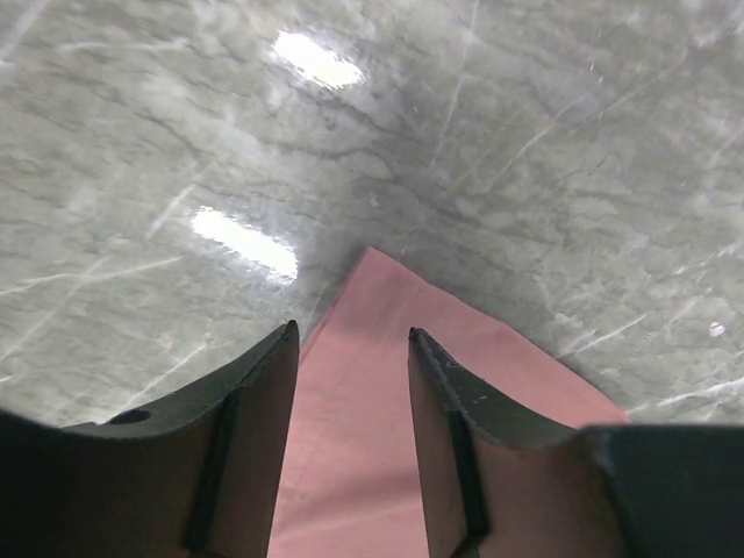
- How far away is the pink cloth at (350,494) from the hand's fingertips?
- The pink cloth at (350,494) is 11.8 centimetres away.
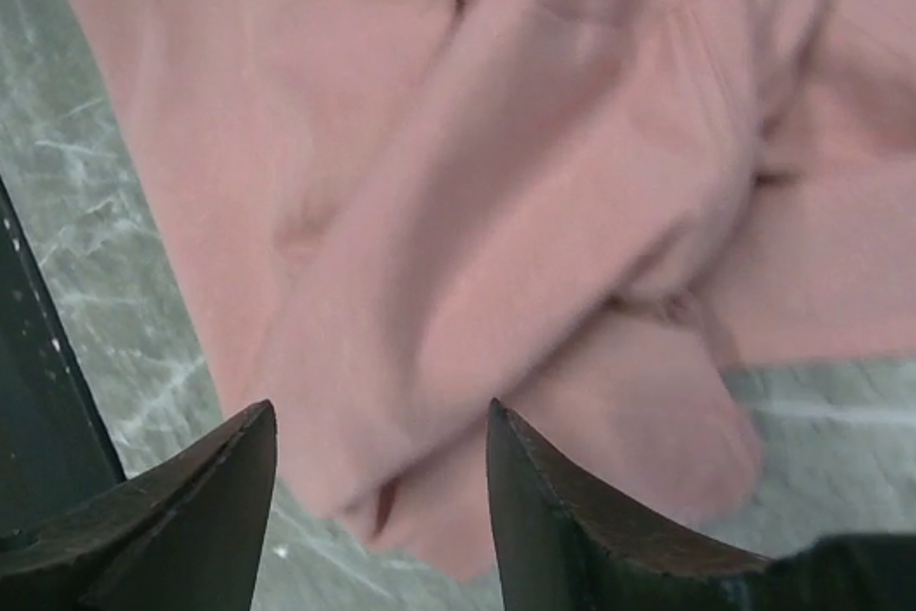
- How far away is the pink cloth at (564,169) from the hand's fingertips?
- The pink cloth at (564,169) is 7.4 centimetres away.
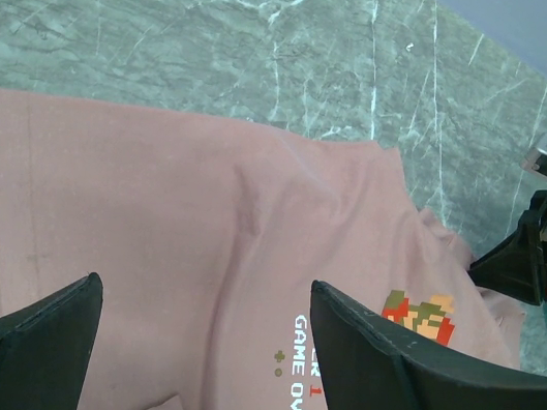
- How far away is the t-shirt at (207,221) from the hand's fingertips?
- The t-shirt at (207,221) is 20.7 centimetres away.
